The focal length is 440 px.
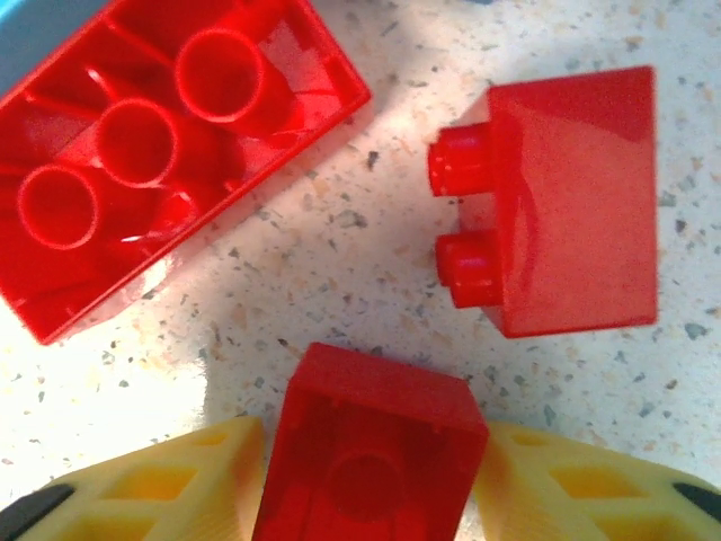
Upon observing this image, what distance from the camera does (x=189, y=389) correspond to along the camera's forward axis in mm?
93

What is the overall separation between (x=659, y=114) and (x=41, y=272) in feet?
0.373

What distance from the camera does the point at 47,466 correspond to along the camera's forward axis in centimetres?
9.8

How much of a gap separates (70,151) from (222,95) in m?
0.034

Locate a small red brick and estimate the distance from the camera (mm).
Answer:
(366, 418), 65 mm

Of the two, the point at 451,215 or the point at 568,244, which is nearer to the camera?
the point at 568,244

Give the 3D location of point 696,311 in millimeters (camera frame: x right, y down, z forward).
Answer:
(65, 7, 85)

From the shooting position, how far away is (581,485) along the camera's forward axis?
7.1 centimetres

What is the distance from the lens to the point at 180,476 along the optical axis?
7.0 centimetres

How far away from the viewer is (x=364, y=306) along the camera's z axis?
0.290 ft

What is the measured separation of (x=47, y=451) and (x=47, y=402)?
1.2cm

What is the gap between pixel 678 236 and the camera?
0.273 ft

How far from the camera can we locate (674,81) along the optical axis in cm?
7.9

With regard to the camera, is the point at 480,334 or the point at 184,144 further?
the point at 480,334

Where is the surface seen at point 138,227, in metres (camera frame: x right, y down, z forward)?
(-0.042, -0.009, 0.081)

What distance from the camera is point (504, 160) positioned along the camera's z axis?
0.054 metres
